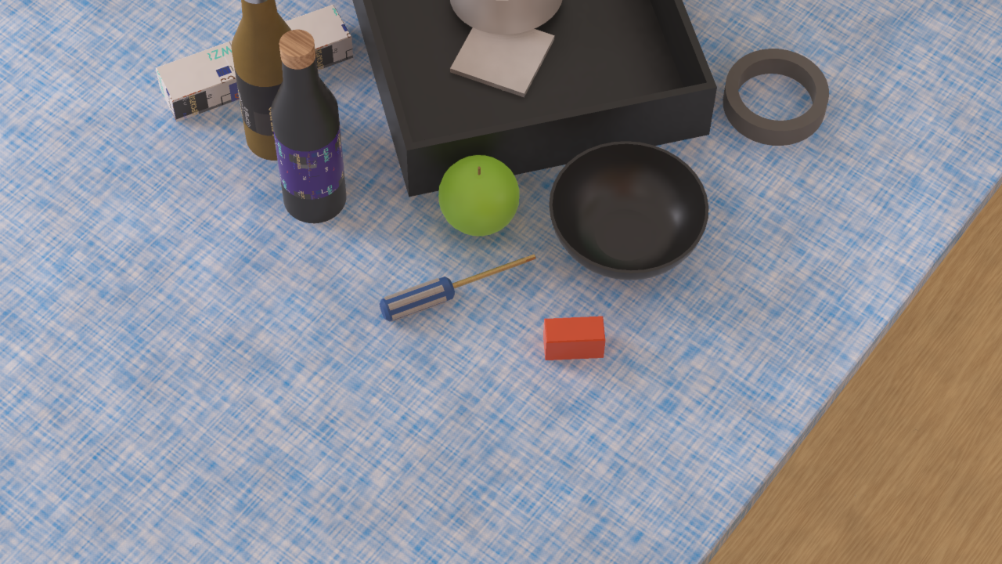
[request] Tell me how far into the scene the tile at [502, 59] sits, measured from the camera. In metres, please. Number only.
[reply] 1.99
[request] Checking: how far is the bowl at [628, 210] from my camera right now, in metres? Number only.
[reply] 1.90
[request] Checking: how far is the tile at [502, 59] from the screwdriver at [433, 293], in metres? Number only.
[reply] 0.29
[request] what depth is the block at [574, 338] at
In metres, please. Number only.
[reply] 1.79
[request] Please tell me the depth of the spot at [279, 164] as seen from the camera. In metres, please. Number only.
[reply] 1.84
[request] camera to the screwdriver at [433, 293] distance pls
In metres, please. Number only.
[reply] 1.83
